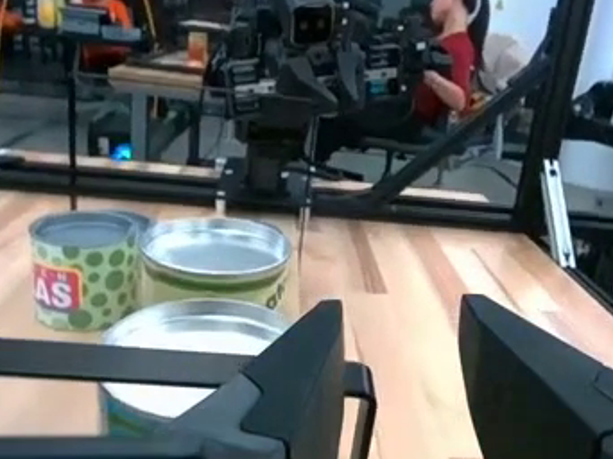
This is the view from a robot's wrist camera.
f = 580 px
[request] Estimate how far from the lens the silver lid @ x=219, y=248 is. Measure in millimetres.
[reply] 269 millimetres
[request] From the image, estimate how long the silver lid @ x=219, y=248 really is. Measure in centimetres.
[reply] 6.8 centimetres
